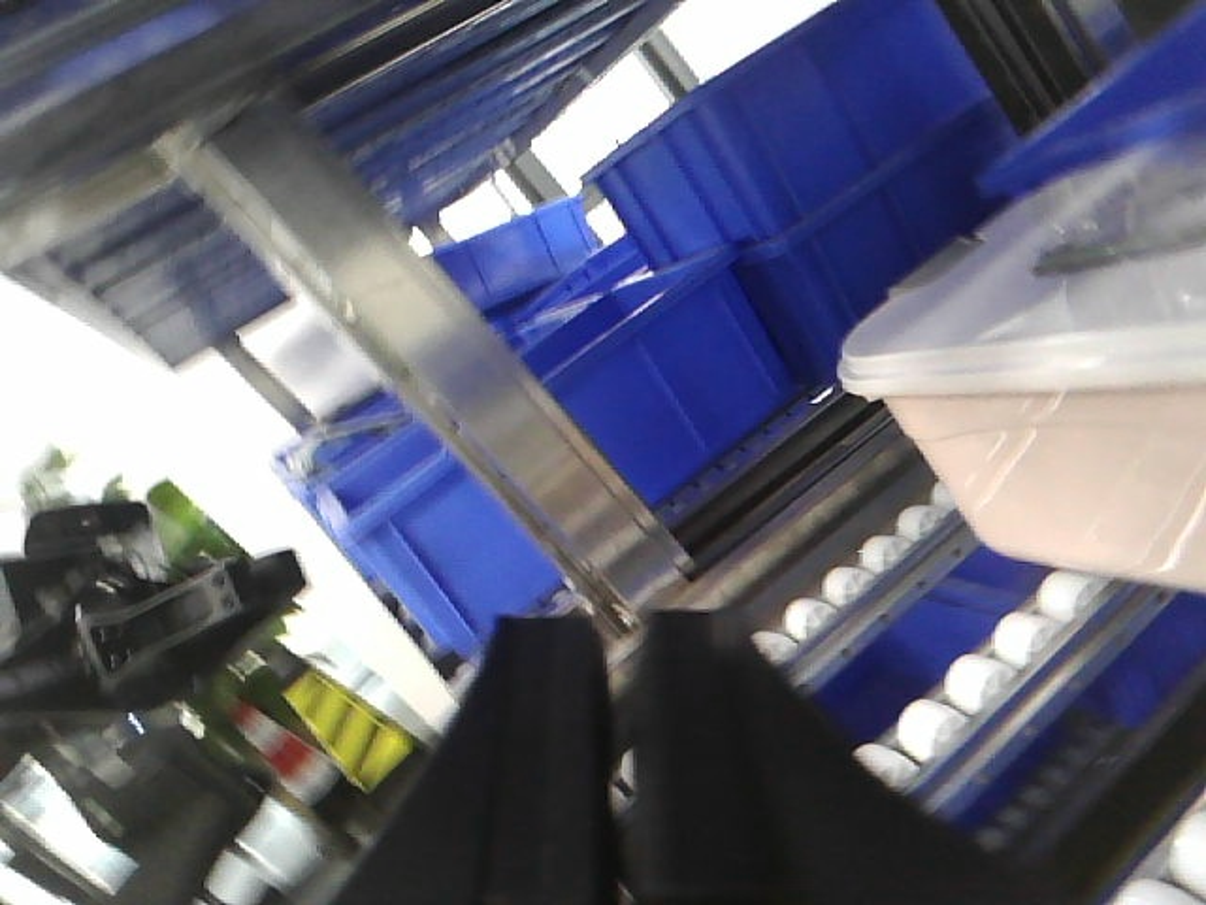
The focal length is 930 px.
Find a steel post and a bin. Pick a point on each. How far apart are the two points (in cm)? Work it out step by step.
Steel post: pixel (436, 361), depth: about 59.3 cm
Bin: pixel (1075, 434), depth: about 38.3 cm
Difference across the image: about 30.0 cm
Depth difference = 59.3 - 38.3 = 21.0 cm
Total distance = sqrt(difference across the image^2 + depth difference^2) = sqrt(30.0^2 + 21.0^2) = 36.6 cm
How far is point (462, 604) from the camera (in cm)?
89.4
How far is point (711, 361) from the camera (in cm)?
86.6
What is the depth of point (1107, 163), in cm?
50.3
